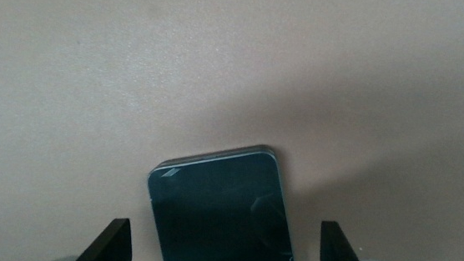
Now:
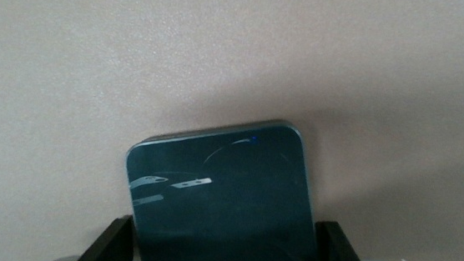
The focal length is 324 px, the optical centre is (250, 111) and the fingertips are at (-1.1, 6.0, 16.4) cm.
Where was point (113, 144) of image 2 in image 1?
[136, 167]
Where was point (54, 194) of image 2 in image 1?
[92, 206]
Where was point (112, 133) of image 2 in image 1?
[134, 158]
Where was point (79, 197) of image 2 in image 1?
[112, 208]
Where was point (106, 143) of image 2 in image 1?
[130, 166]
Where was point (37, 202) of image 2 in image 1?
[79, 212]
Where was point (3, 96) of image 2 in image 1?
[51, 133]
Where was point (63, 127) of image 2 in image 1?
[97, 155]
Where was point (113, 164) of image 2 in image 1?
[137, 182]
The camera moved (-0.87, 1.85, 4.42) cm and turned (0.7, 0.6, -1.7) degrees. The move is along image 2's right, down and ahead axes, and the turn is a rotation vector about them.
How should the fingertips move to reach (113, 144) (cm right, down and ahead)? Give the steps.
In image 1: (136, 167)
Lens distortion: small
Without the rotation = (136, 167) rotated by (-0.7, -0.6, 1.7) degrees = (130, 168)
Shift in y = 168 − 144 = 24 px
Pixels from centre = 168 − 111 = 57 px
Depth = (focal length × move down − pixels from centre × move ahead) ÷ shift = (324 × 1.85 − 57 × 4.42) ÷ 24 = (599.4 − 251.94) ÷ 24 = 347.46 ÷ 24 = 14.5 cm
Right of the camera = (x − centre x) × depth ÷ focal length = (113 − 250) × 14.5 ÷ 324 = -6.1 cm
Down from the camera = (y − centre y) × depth ÷ focal length = (144 − 111) × 14.5 ÷ 324 = 1.5 cm
Offset = (right, down, depth) − fingertips = (-6.1, 1.5, 14.5) − (-1.1, 6.0, 16.4) = (-5.0, -4.5, -1.9) cm
Is that point where the fingertips would close? no
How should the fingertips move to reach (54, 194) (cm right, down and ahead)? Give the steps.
In image 1: (92, 206)
Lens distortion: small
Without the rotation = (92, 206) rotated by (-0.7, -0.6, 1.7) degrees = (84, 206)
Shift in x = 84 − 54 = 30 px
Pixels from centre = 84 − 250 = -166 px
Depth = (focal length × move right − pixels from centre × move ahead) ÷ shift = (324 × (-0.87) − (-166) × 4.42) ÷ 30 = (-281.88 − (-733.72)) ÷ 30 = 451.84 ÷ 30 = 15.1 cm
Right of the camera = (x − centre x) × depth ÷ focal length = (54 − 250) × 15.1 ÷ 324 = -9.1 cm
Down from the camera = (y − centre y) × depth ÷ focal length = (194 − 111) × 15.1 ÷ 324 = 3.9 cm
Offset = (right, down, depth) − fingertips = (-9.1, 3.9, 15.1) − (-1.1, 6.0, 16.4) = (-8.0, -2.1, -1.3) cm
Is that point where the fingertips would close? no
